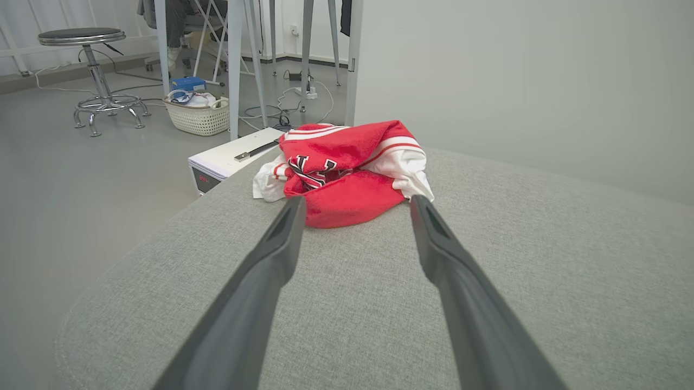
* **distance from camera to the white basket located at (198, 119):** 49.9 in.
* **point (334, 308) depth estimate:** 8.6 in.
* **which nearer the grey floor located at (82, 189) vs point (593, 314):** Point (593, 314).
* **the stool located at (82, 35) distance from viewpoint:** 41.8 in.
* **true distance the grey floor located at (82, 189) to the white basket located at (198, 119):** 21.1 in.
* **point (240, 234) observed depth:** 11.2 in.
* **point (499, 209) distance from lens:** 12.8 in.
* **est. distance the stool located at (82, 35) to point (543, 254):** 67.3 in.
